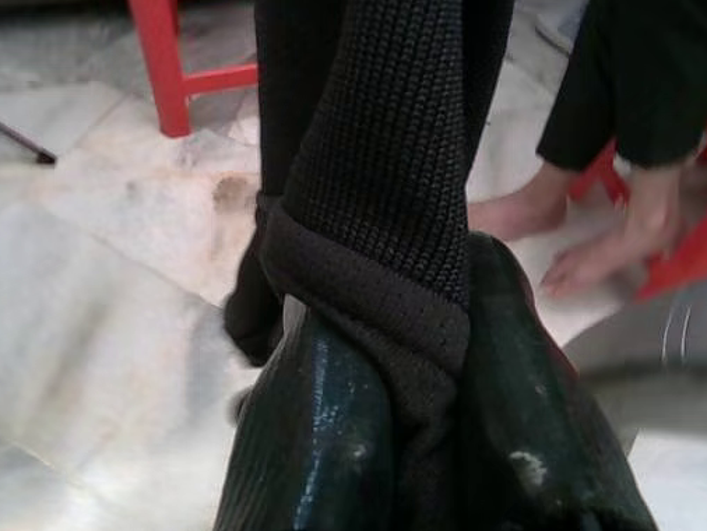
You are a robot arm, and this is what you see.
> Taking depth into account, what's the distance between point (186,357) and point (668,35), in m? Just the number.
0.774
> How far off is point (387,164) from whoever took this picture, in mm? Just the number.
63
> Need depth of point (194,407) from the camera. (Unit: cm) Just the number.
83.0
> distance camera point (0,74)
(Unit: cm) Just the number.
112.2
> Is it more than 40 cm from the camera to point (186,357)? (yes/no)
Yes
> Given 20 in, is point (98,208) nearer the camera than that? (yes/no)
No
